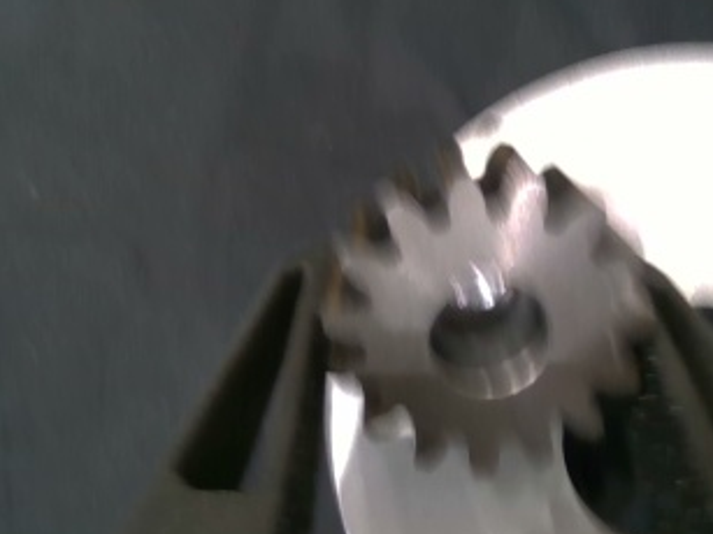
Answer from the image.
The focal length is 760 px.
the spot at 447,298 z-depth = 100 mm
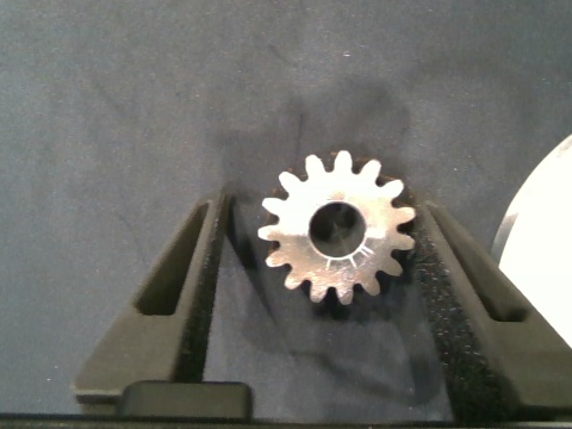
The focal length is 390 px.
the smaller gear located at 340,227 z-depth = 123 mm
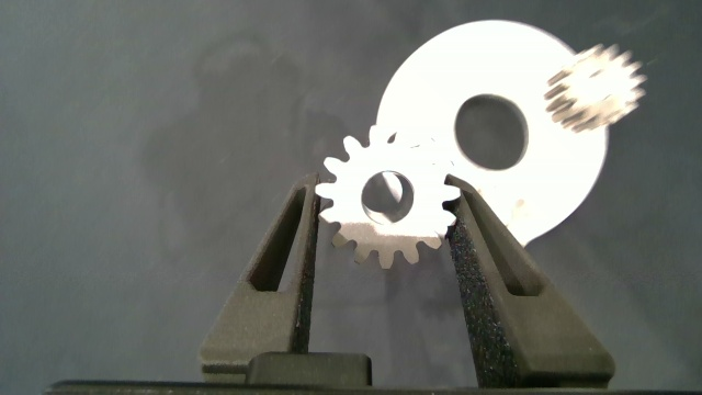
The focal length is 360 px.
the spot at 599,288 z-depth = 224 mm
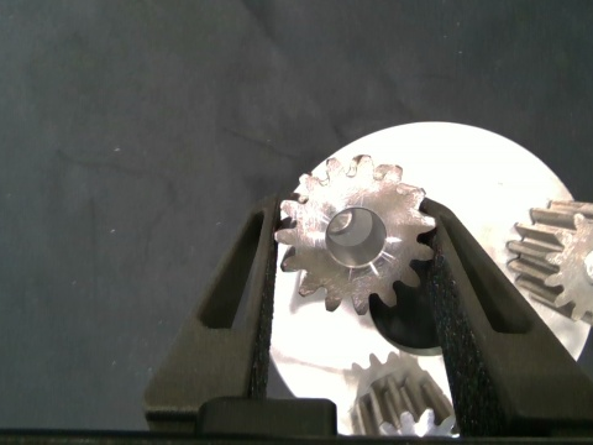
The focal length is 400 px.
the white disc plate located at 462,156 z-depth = 163 mm
